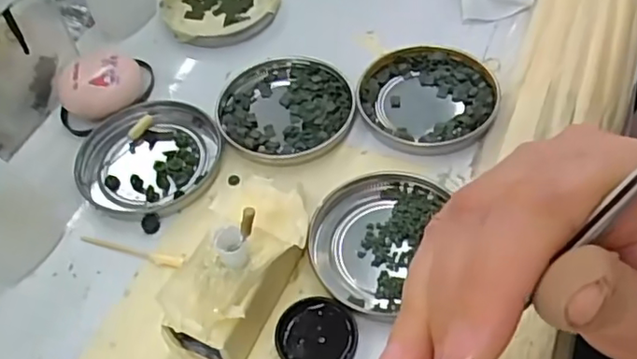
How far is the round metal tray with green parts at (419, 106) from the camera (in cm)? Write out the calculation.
Endpoints: (357, 100), (500, 100)
Actual size ≈ 8.2 cm
Size in pixels = 500 − 357 = 143 px
Focal length ≈ 610 px
Distance = focal length × actual size / size in pixels = 610 × 8.2 / 143 = 35.0 cm
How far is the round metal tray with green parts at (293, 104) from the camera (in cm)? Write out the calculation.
Endpoints: (215, 111), (355, 110)
Actual size ≈ 8.2 cm
Size in pixels = √((355 − 215)² + (111 − 110)²) = 140 px
Distance = focal length × actual size / size in pixels = 610 × 8.2 / 140 = 35.7 cm
